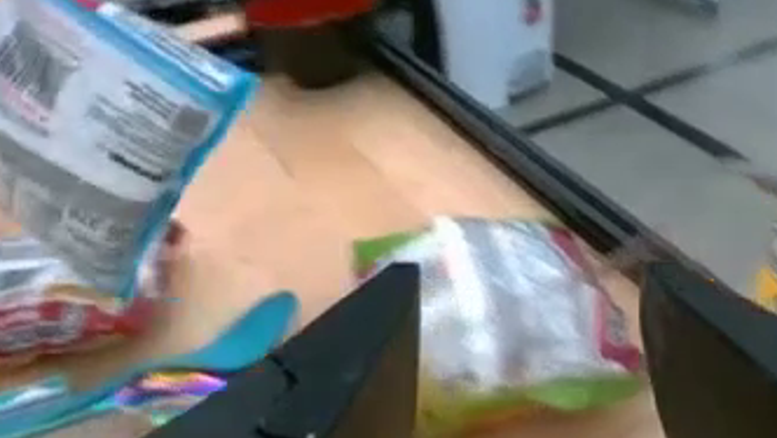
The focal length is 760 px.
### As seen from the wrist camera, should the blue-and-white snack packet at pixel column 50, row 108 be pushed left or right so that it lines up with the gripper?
Right

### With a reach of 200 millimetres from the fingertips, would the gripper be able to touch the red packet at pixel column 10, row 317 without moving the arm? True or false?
False

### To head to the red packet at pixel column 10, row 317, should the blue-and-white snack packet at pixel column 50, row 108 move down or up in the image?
Down

